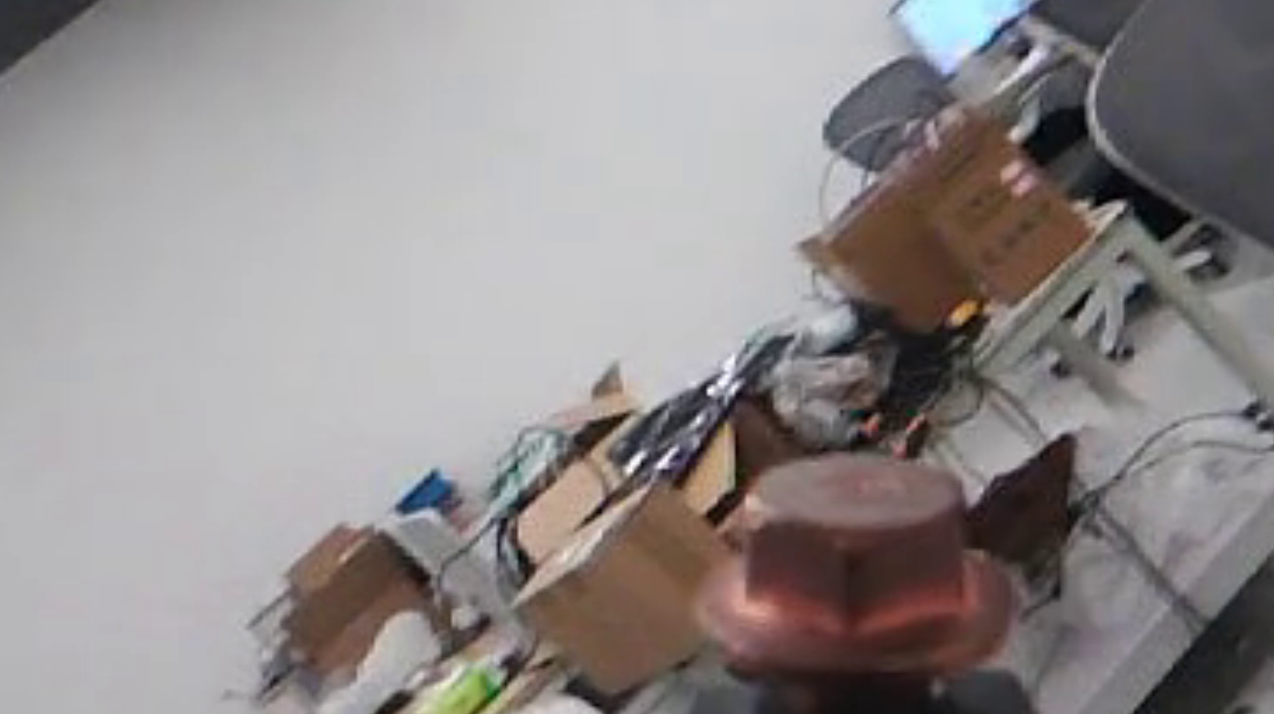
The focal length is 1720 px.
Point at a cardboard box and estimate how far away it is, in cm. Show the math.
Position in the image: (607, 600)
Endpoints: (567, 660), (706, 522)
Size in the image = sqrt((706 - 567)^2 + (660 - 522)^2) = 196 px
Real size: about 22.0 cm
Depth = focal length * real size / size in the image = 1720 * 22.0 / 196 = 193.1 cm
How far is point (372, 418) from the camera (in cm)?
330.5
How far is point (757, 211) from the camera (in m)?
3.596
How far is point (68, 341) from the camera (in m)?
3.150
